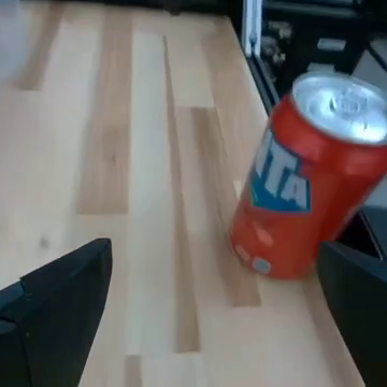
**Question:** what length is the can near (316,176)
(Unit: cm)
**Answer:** approx. 12.9 centimeters

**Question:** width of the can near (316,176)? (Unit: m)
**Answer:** approx. 0.063 meters

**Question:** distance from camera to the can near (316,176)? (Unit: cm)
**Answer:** approx. 16.5 centimeters

